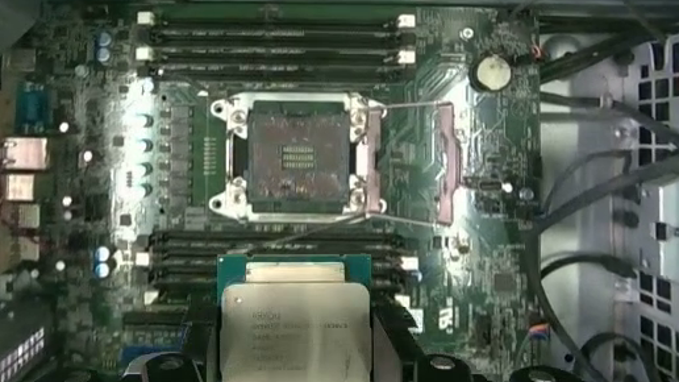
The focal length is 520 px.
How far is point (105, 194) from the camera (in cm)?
30.6
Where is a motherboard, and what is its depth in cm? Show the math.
Position in the image: (200, 131)
Edge pixels: (3, 183), (539, 194)
Size in the image = sqrt((539 - 3)^2 + (194 - 183)^2) = 536 px
Physical size ≈ 30.2 cm
Depth = focal length * physical size / size in the image = 520 * 30.2 / 536 = 29.3 cm
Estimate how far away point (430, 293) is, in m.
0.303
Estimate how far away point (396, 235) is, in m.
0.298
